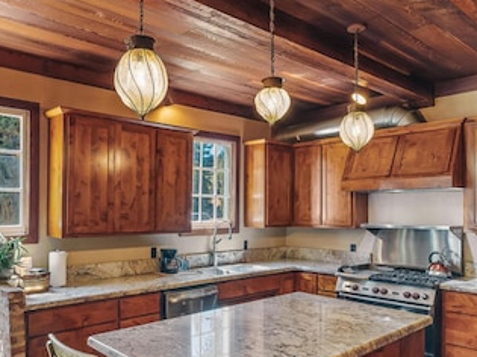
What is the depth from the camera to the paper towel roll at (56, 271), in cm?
348.6
